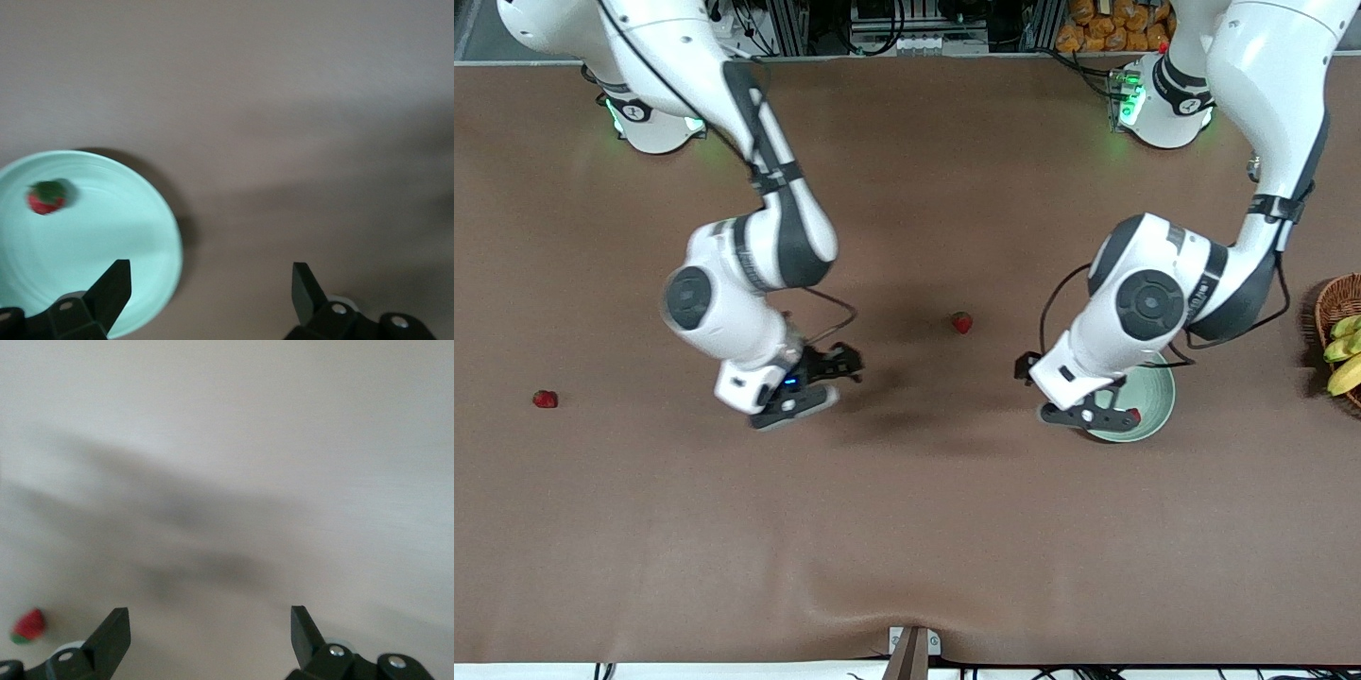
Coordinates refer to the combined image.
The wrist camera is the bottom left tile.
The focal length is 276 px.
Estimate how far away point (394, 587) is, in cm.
22.2
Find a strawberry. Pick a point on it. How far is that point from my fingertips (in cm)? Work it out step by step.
Where the fingertips would meet: at (210, 610), depth: about 16.4 cm
Strawberry: at (28, 624), depth: about 31.9 cm
Forward = object depth - fingertip depth = 31.9 - 16.4 = 15.5 cm
Right of the fingertips: about -22.4 cm
Down from the fingertips: about 7.4 cm
Distance = sqrt(forward^2 + right^2 + down^2) = sqrt(15.5^2 + (-22.4)^2 + 7.4^2) = 28.2 cm
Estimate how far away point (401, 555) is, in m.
0.22
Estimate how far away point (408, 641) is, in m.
0.22
